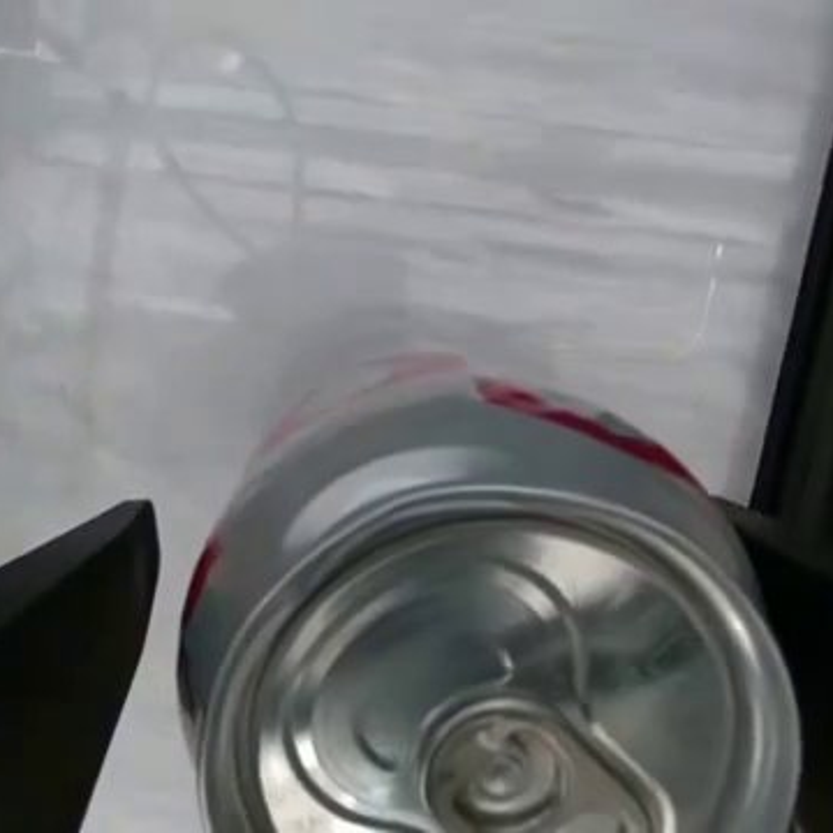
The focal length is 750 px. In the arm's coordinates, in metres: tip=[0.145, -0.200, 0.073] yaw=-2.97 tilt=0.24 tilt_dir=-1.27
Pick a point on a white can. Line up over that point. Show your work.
White can: pixel (494, 637)
Where the gripper would land: (426, 541)
Error right in the image ≈ 0.005 m
Error up in the image ≈ -0.001 m
Image right, in the arm's axes = (cos(yaw), sin(yaw)) = (cos(-2.97), sin(-2.97)) = (-0.985, -0.171)
Image up, in the arm's axes = (-sin(yaw), cos(yaw)) = (0.171, -0.985)
Move = error right × image right + error up × image up = 0.005 × (-0.985, -0.171) + (-0.001) × (0.171, -0.985) = (-0.005, 0.000) m
New position = tip + move = (0.145, -0.200) + (-0.005, 0.000) = (0.140, -0.200) m
Length of the move = √((-0.005)² + 0.000²) = 0.005 m
Lined up before the move (within 0.02 m)? 0.005 < 0.02, so yes
